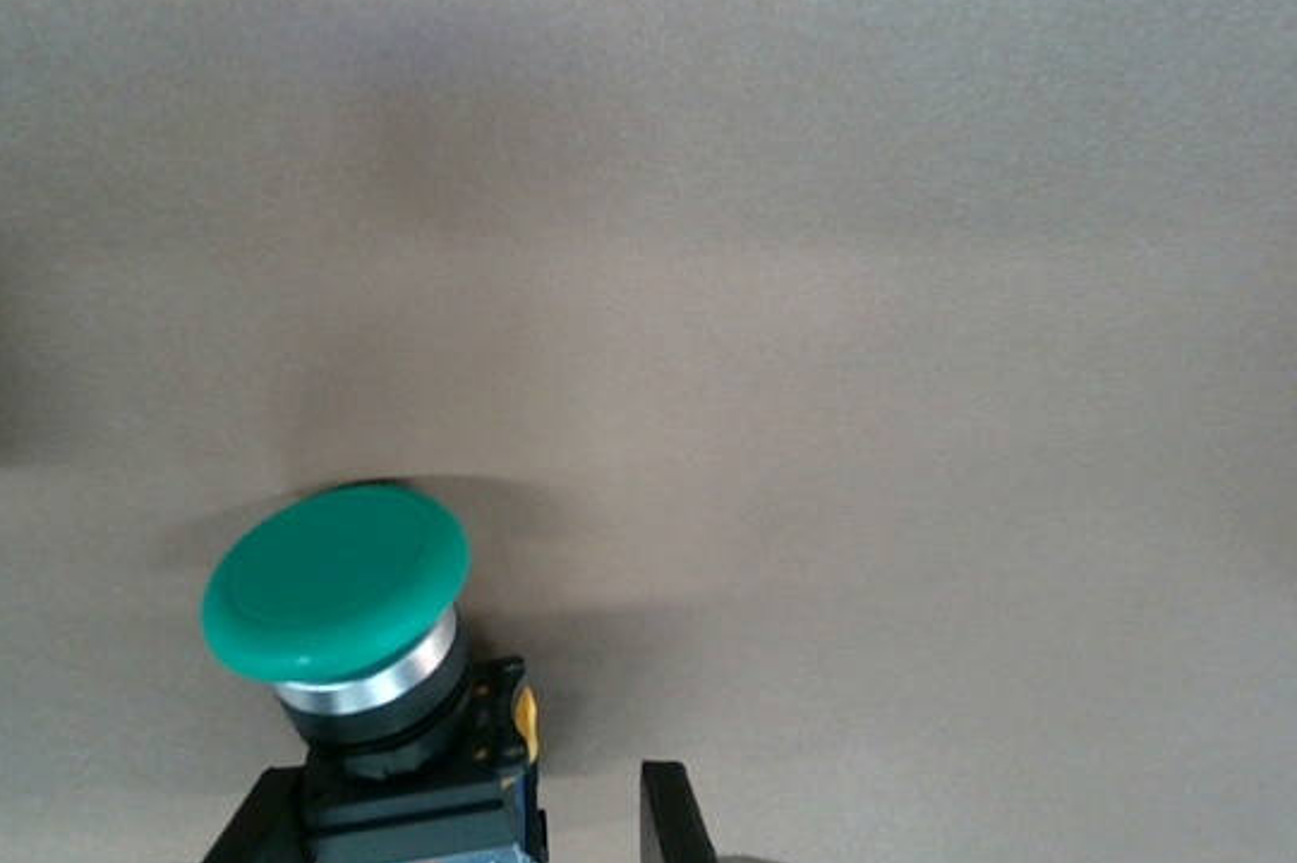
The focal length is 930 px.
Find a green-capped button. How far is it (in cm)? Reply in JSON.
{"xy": [334, 586], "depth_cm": 12.9}
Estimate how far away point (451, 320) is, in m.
0.135
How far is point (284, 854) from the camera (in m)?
0.144
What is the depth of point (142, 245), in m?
0.127
